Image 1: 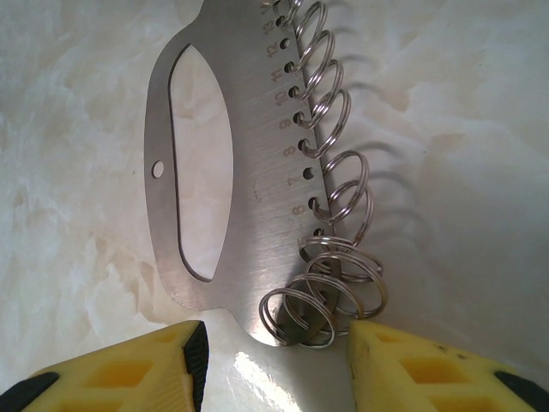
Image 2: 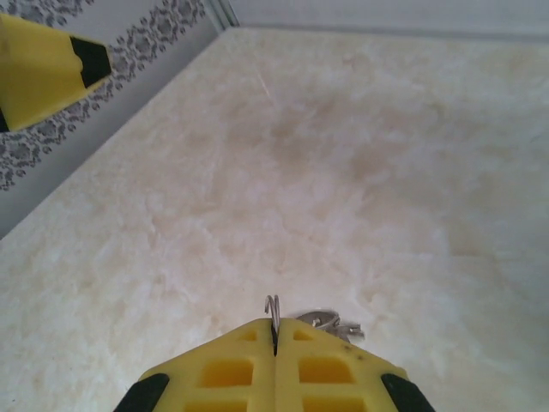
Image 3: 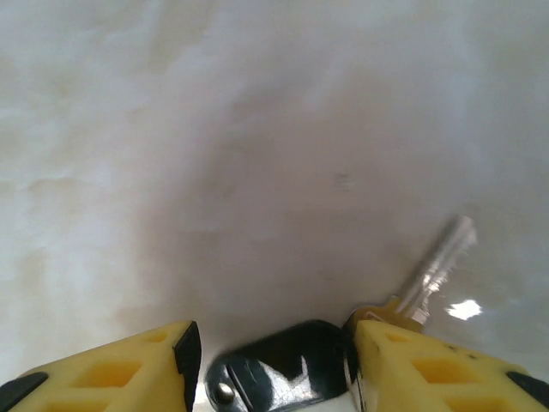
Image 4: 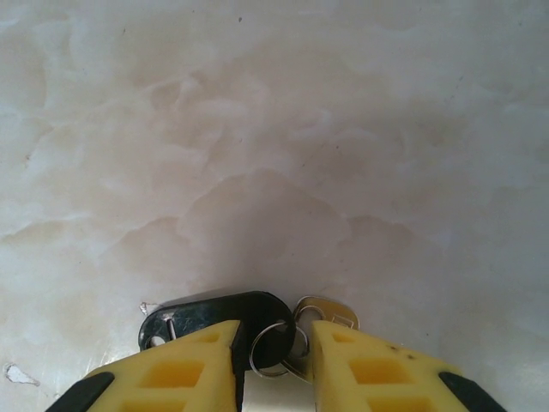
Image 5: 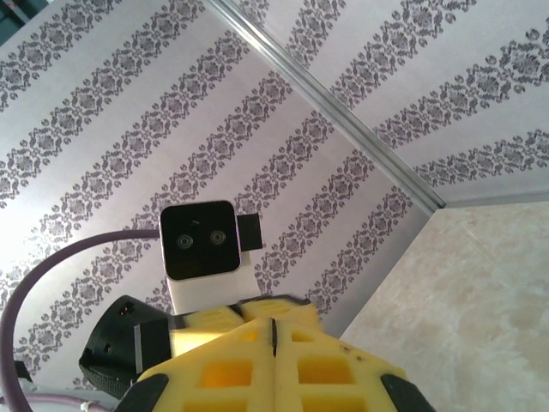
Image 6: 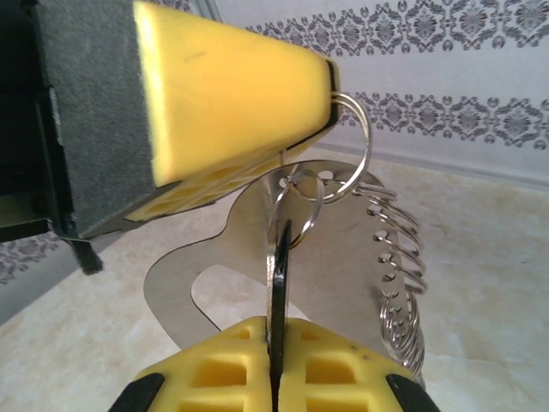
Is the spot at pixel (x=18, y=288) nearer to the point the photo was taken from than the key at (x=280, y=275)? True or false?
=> False.
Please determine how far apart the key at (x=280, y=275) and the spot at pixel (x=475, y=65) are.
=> 0.498 metres.
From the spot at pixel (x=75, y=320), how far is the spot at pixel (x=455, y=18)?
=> 0.689 metres.
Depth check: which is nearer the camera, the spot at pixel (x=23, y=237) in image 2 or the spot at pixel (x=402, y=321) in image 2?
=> The spot at pixel (x=402, y=321) in image 2.
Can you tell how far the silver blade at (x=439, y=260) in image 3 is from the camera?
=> 0.090 metres.
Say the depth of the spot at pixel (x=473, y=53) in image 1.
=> 0.091 metres.
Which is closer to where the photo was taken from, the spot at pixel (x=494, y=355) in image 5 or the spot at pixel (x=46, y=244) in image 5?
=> The spot at pixel (x=494, y=355) in image 5.
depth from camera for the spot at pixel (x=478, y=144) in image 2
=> 0.315 metres.
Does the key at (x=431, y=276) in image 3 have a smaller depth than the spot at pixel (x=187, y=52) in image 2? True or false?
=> True.
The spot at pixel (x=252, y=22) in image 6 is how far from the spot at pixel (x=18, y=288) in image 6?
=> 0.674 metres.
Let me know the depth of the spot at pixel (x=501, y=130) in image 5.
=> 0.526 metres.
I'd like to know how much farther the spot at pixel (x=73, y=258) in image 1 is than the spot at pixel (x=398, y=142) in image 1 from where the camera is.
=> 0.074 metres.
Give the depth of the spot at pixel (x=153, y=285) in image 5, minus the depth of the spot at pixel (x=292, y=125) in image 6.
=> 0.659 metres.
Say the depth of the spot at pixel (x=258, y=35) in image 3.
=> 0.093 metres.
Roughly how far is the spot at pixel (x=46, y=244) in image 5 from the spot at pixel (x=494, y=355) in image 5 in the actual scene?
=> 0.801 metres.
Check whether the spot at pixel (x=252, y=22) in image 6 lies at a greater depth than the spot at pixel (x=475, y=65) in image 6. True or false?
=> True.
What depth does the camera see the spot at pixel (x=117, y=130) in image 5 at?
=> 0.724 metres.
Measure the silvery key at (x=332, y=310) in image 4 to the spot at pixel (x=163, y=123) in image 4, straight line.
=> 0.076 metres.
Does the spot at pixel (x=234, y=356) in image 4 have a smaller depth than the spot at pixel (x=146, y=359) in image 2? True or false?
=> True.
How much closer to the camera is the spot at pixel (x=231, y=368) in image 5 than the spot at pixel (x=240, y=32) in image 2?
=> 0.602 metres.
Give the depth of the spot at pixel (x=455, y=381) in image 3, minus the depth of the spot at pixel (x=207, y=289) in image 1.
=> -0.055 metres.
